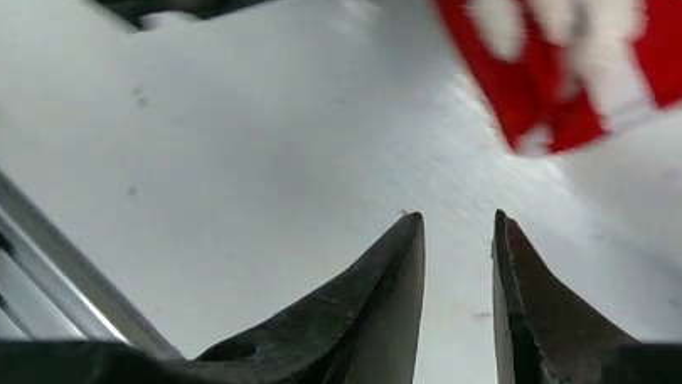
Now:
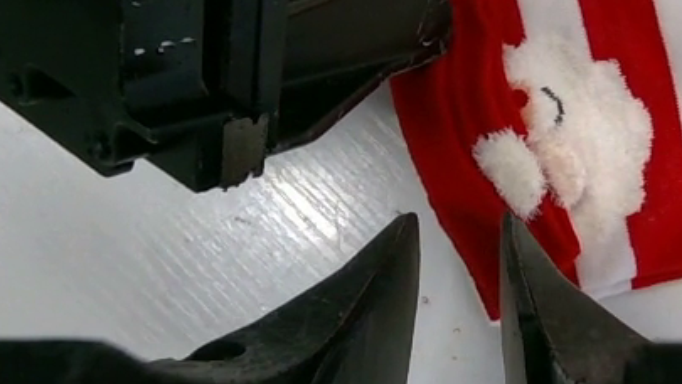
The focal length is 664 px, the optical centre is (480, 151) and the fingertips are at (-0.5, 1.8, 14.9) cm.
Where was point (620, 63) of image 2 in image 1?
out of view
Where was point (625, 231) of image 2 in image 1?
[631, 54]
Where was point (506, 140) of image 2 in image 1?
out of view
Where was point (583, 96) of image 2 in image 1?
out of view
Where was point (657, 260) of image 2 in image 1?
[667, 77]
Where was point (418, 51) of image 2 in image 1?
out of view
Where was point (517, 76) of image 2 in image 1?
out of view
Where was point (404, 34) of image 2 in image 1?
out of view
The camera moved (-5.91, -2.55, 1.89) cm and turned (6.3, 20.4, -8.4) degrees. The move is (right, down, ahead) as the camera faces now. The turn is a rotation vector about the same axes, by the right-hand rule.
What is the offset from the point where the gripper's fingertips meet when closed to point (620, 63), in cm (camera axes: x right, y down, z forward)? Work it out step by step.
Same point in image 1: out of view, so can't triangulate
Depth by eye ~ 16.7 cm
Right of the camera = (x - centre x) * depth / focal length = (620 - 480) * 16.7 / 664 = 3.5 cm
Down from the camera = (y - centre y) * depth / focal length = (63 - 151) * 16.7 / 664 = -2.2 cm
Offset = (right, down, depth) - fingertips = (3.5, -2.2, 16.7) - (-0.5, 1.8, 14.9) = (4.0, -4.0, 1.8) cm
Between the fingers? no
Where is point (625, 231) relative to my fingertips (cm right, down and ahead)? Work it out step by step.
Same point in image 1: (631, 54)
Lens distortion: small
Without the rotation = (631, 54) rotated by (-6.3, -20.4, 8.4) degrees = (399, 135)
Disparity in x = 399 - 625 = -226 px
Pixels from centre = 399 - 480 = -81 px
Depth = (focal length * move right - pixels from centre * move ahead) / disparity = (664 * (-5.91) - (-81) * 1.89) / (-226) = (-3924.24 - (-153.09)) / (-226) = -3771.15 / (-226) = 16.7 cm
Right of the camera = (x - centre x) * depth / focal length = (625 - 480) * 16.7 / 664 = 3.6 cm
Down from the camera = (y - centre y) * depth / focal length = (231 - 151) * 16.7 / 664 = 2.0 cm
Offset = (right, down, depth) - fingertips = (3.6, 2.0, 16.7) - (-0.5, 1.8, 14.9) = (4.1, 0.2, 1.8) cm
Between the fingers? maybe
